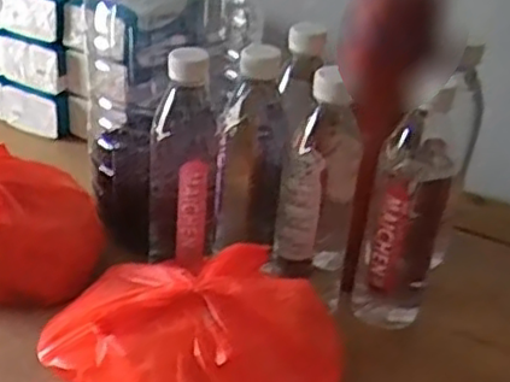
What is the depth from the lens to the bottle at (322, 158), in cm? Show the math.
Opposite edges: (335, 64), (300, 276)
Physical size across the view ≈ 18.2 cm
Size in the image = √((335 - 300)² + (276 - 64)²) = 215 px
Focal length ≈ 810 px
Depth = focal length · physical size / size in the image = 810 · 18.2 / 215 = 68.6 cm
